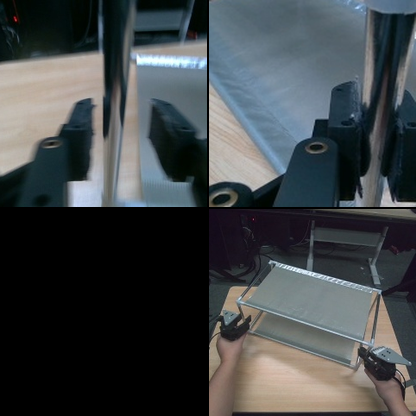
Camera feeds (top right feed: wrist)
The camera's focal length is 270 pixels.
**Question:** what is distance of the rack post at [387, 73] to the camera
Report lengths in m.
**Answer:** 0.066

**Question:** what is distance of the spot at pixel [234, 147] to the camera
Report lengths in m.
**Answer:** 0.242

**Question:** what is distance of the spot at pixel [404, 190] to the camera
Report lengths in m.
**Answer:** 0.080

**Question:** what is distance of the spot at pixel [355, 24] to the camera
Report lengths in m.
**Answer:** 0.394

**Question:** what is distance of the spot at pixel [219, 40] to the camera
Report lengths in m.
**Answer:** 0.383

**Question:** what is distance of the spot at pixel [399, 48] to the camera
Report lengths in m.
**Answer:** 0.062

